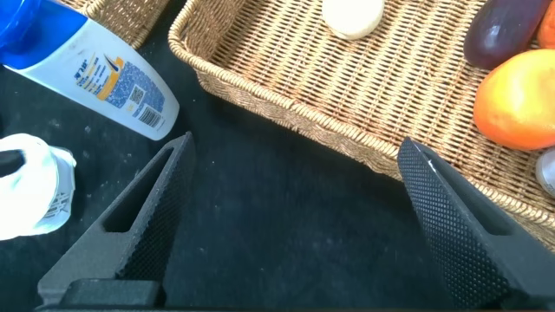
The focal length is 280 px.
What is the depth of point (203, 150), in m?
0.292
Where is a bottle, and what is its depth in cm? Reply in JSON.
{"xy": [61, 50], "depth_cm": 17.0}
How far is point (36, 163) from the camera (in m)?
0.275
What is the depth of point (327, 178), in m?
0.264
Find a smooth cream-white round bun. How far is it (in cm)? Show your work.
Position in the image: (351, 16)
Opposite edges: (323, 19), (380, 19)
Size in pixels = 380 - 323 = 57 px
Physical size ~ 5.3 cm
Depth = focal length * physical size / size in pixels = 280 * 5.3 / 57 = 26.0 cm
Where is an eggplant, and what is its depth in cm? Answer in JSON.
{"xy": [507, 18], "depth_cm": 22.2}
